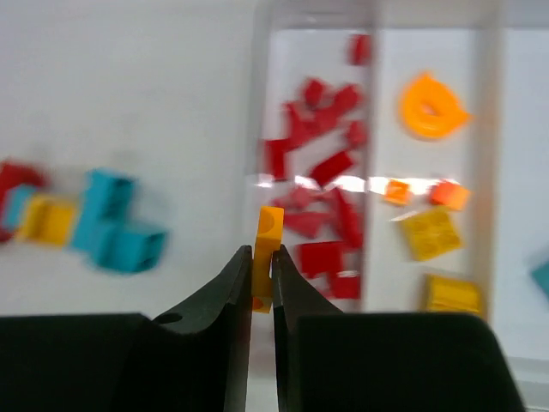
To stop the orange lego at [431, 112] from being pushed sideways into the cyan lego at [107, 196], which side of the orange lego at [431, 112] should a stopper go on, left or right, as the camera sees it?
left

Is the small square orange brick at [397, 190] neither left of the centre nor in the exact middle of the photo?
yes

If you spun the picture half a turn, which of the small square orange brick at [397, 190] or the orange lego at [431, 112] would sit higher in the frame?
the small square orange brick

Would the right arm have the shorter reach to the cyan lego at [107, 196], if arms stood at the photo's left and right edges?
no

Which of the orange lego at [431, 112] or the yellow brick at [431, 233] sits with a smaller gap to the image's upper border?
the orange lego

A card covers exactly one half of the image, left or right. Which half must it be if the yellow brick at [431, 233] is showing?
left

